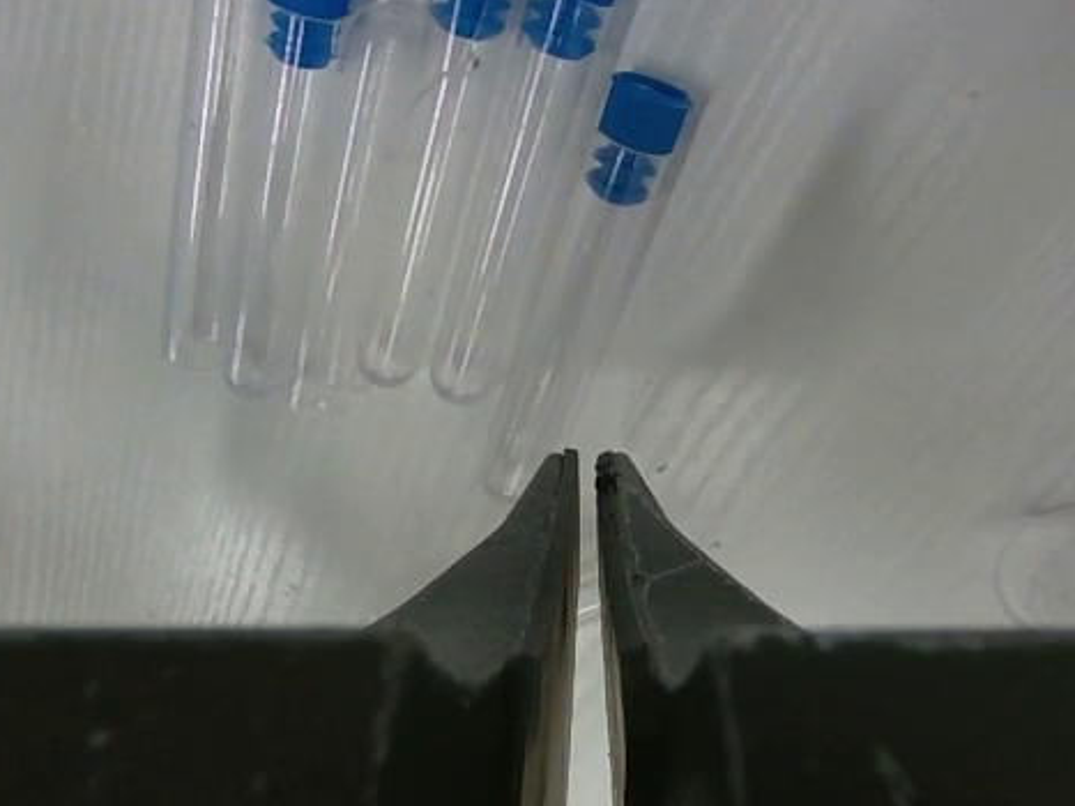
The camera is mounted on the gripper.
Query: How far away from the viewer does the blue ribbed lid seen at (647, 111) sit?
1: 0.14 m
2: 0.09 m
Result: 1: 0.14 m
Query: Would the blue ribbed lid seen at (647, 111) make it through a 0.03 m-wide passage?
1: Yes
2: No
Result: 1: Yes
